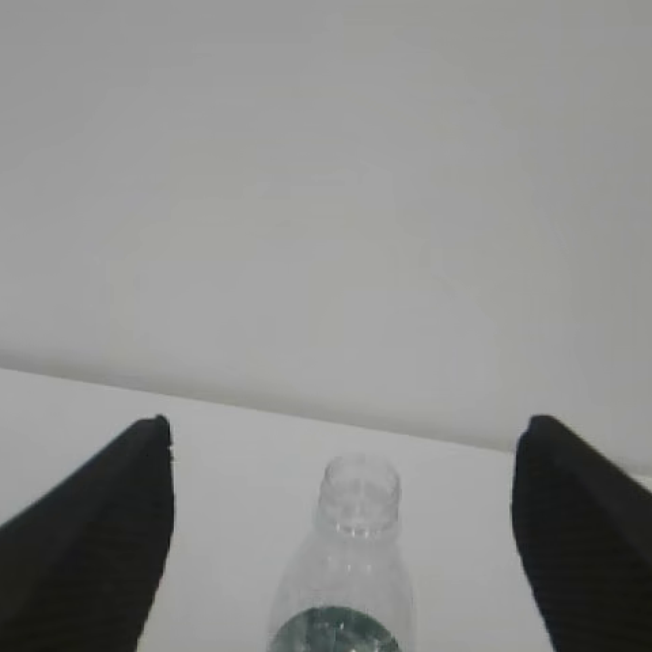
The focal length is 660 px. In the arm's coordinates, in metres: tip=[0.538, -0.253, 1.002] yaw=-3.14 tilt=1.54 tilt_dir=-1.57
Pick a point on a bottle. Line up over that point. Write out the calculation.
Bottle: at (345, 594)
Spot straight below the gripper: below the image
Gap right in the image ≈ 0.018 m
Gap up in the image ≈ 0.089 m
Image right, in the arm's axes = (cos(yaw), sin(yaw)) = (cos(-3.14), sin(-3.14)) = (-1.000, -0.002)
Image up, in the arm's axes = (-sin(yaw), cos(yaw)) = (0.002, -1.000)
Move = gap right × image right + gap up × image up = 0.018 × (-1.000, -0.002) + 0.089 × (0.002, -1.000) = (-0.018, -0.089) m
Target = tip + move = (0.538, -0.253) + (-0.018, -0.089) = (0.520, -0.342) m
Distance to move = √((-0.018)² + (-0.089)²) = 0.091 m
Lined up before the move (within 0.02 m)? 0.091 ≥ 0.02, so no
